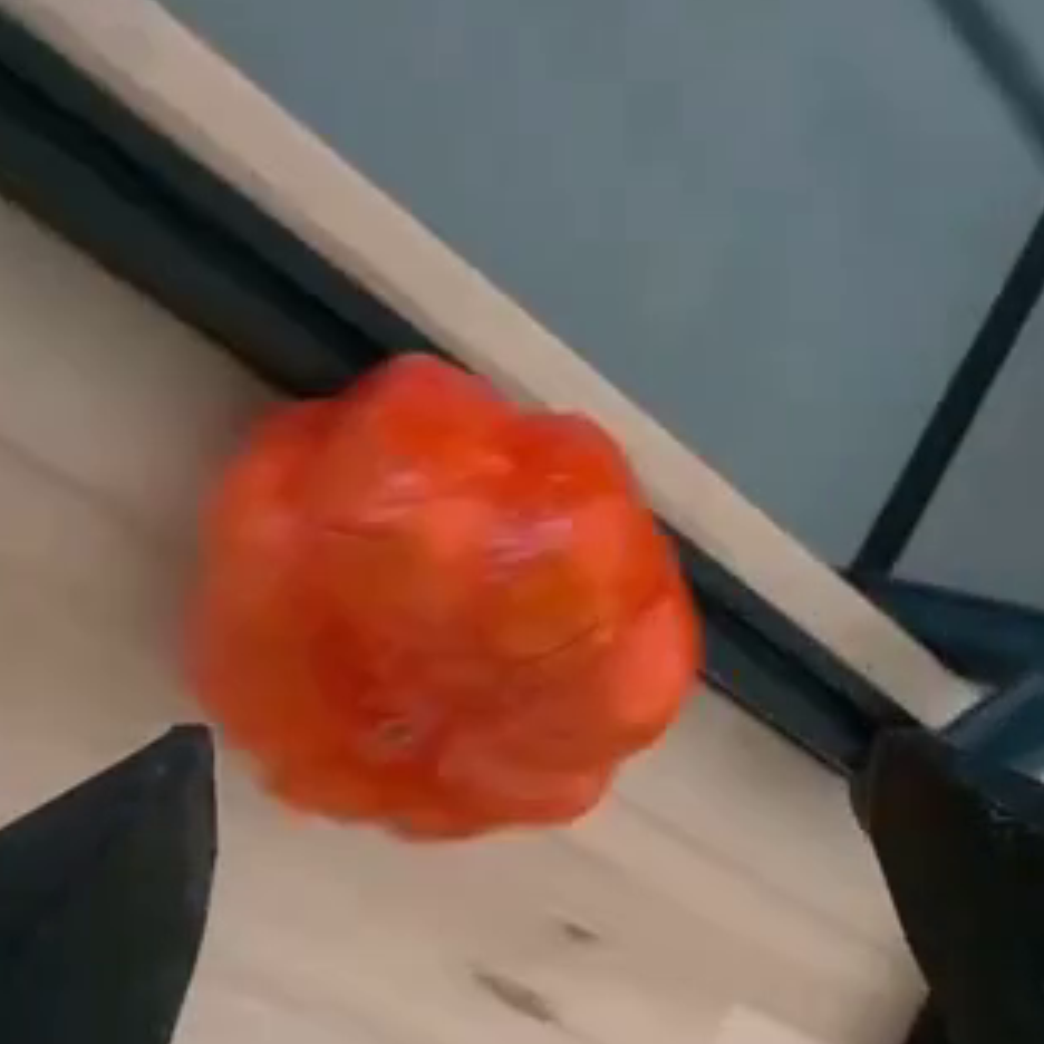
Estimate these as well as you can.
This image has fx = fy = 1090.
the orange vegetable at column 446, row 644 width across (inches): 3.0
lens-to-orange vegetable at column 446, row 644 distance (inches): 6.1
